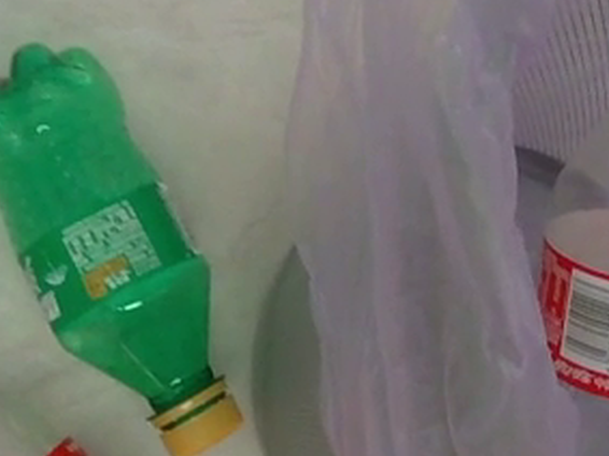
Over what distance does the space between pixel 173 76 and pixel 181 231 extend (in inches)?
3.64

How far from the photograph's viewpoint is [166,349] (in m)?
0.316

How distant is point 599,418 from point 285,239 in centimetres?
15.7

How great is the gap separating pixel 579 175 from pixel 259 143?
0.160 metres

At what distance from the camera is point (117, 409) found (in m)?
0.350

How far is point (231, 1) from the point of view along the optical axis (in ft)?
1.304

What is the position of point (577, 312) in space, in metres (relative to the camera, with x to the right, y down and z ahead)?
(0.089, 0.028, 0.271)

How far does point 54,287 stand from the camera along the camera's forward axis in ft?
1.012

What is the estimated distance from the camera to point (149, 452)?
349 millimetres

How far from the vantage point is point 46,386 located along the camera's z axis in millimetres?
346

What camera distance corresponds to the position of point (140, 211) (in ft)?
1.029

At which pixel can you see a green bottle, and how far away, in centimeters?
[104,237], 30.5 centimeters

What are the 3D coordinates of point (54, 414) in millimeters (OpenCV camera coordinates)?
(-97, 73, 345)

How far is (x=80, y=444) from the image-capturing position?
345mm
